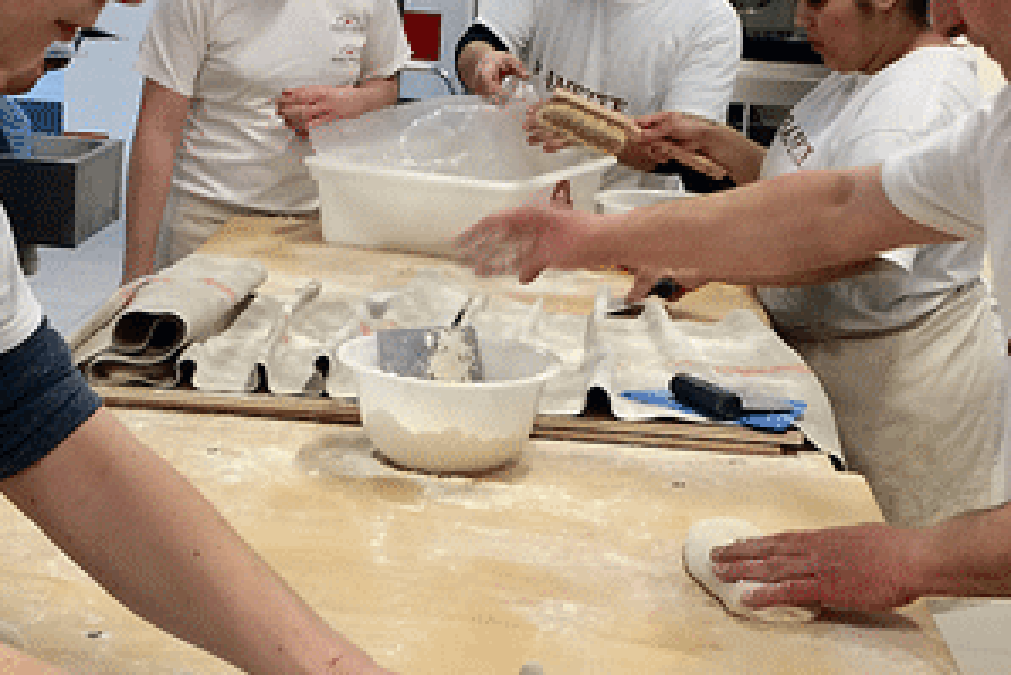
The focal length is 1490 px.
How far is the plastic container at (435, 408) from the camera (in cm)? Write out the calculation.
Edge pixels: (339, 359), (558, 362)
Actual size ≈ 23.5 cm
Apparent size = √((558 - 339)² + (362 - 359)²) = 219 px
Depth = focal length · actual size / apparent size = 1490 · 23.5 / 219 = 159.9 cm
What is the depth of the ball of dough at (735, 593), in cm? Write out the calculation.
Edge pixels: (689, 527), (814, 617)
Actual size ≈ 14.3 cm
Apparent size = √((814 - 689)² + (617 - 527)²) = 154 px
Depth = focal length · actual size / apparent size = 1490 · 14.3 / 154 = 138.4 cm
